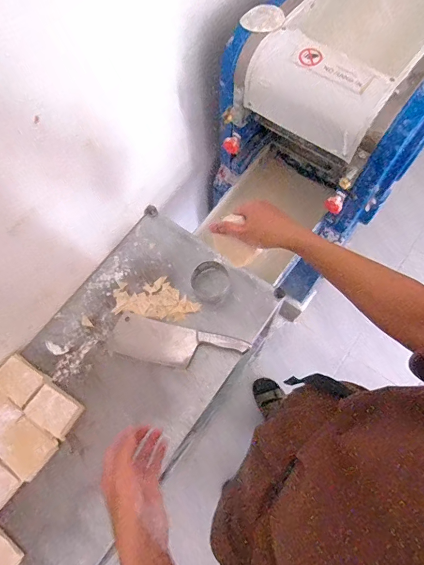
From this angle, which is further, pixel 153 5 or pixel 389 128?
pixel 153 5

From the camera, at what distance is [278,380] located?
1402 millimetres

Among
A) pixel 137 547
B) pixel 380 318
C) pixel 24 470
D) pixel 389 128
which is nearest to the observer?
pixel 137 547

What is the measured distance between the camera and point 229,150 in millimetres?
796

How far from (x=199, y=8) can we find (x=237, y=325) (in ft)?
2.021

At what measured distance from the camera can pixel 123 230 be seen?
32.65 inches

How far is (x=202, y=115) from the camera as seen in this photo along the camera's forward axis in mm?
823

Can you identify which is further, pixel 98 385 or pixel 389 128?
pixel 98 385

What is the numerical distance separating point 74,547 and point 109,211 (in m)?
0.638

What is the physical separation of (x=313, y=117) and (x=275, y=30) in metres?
0.167

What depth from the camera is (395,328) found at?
0.462m

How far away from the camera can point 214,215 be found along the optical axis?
98.4 centimetres

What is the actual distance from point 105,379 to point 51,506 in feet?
0.776

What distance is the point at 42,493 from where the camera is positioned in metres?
0.656

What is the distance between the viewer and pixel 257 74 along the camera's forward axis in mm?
639

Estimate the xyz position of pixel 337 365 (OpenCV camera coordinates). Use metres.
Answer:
(0.485, 0.321, 1.376)

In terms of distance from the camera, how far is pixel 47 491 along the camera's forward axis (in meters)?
0.659

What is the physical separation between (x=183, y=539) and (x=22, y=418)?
35.93 inches

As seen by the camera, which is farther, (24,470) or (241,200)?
(241,200)

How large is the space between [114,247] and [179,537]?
3.559 feet

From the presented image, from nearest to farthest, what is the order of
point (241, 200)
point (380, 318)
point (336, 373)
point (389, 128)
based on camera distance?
point (380, 318)
point (389, 128)
point (241, 200)
point (336, 373)

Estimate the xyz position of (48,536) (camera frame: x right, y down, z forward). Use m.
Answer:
(-0.292, 0.453, 0.635)

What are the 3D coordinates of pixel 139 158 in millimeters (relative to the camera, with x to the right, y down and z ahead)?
(-169, -289, 833)
